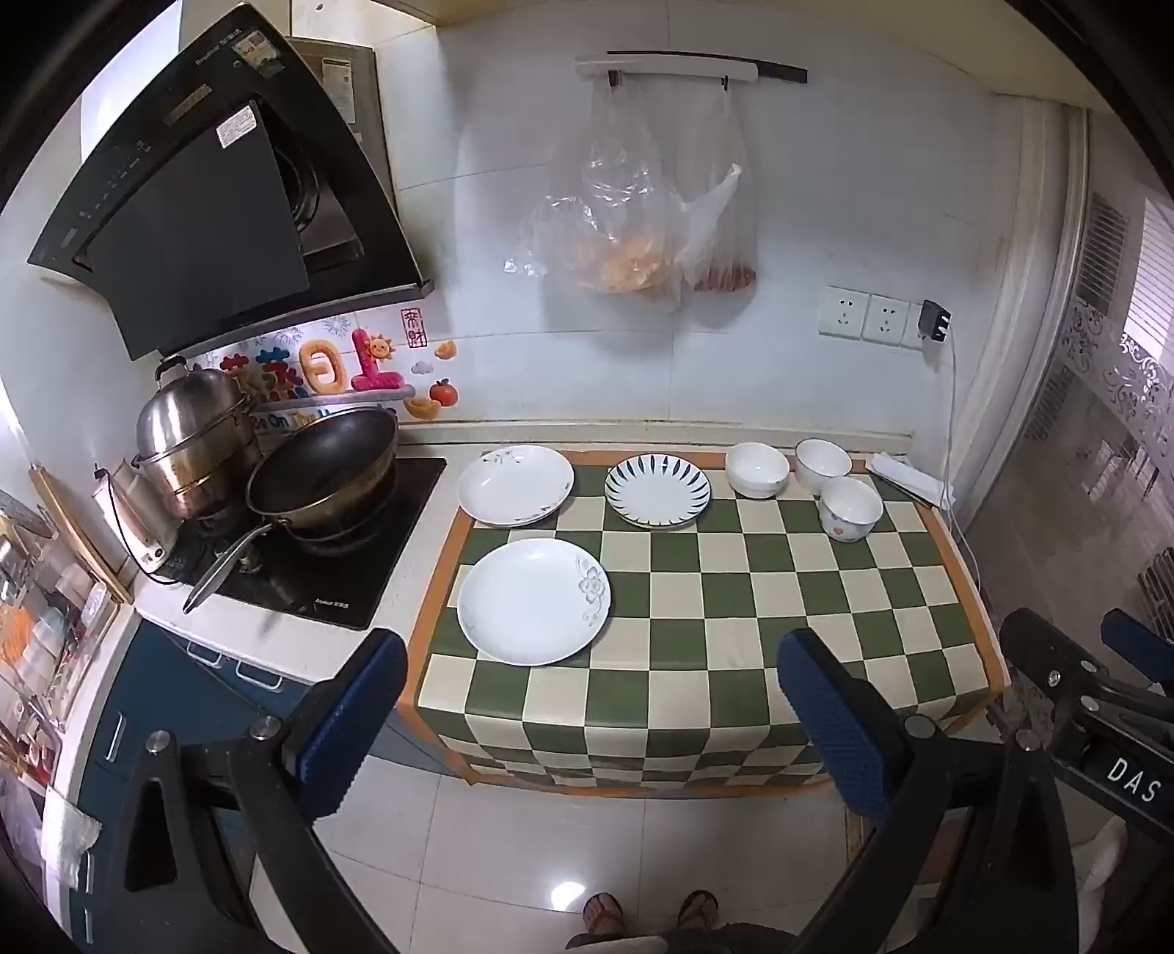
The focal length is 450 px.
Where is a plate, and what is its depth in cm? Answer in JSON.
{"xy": [536, 597], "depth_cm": 61.6}
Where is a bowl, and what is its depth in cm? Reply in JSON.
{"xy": [756, 472], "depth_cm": 73.8}
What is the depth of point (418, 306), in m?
0.709
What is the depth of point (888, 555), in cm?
61.9
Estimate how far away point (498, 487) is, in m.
0.789
